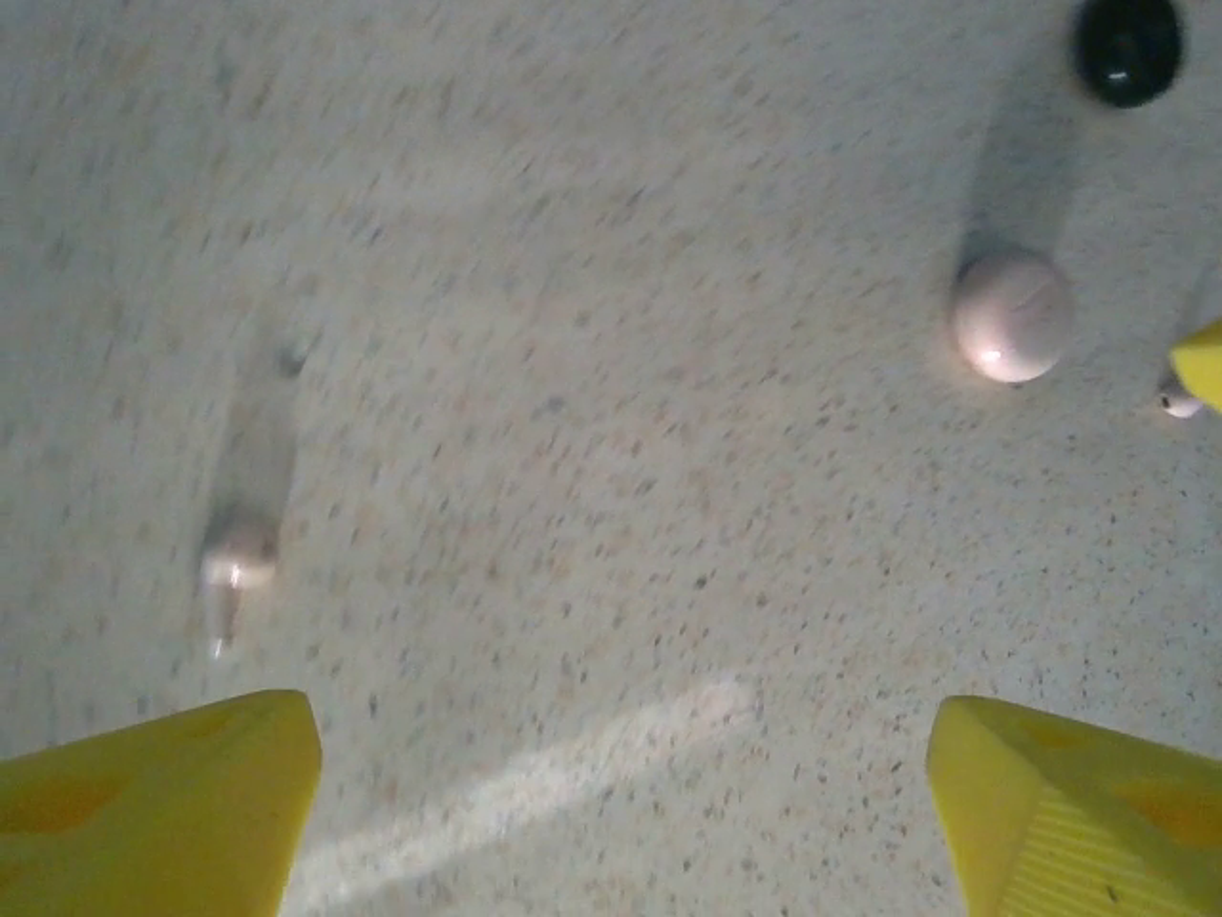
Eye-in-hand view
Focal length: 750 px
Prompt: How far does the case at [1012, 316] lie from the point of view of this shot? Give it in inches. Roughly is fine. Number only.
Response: 10

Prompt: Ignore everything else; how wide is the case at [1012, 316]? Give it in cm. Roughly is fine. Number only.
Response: 5

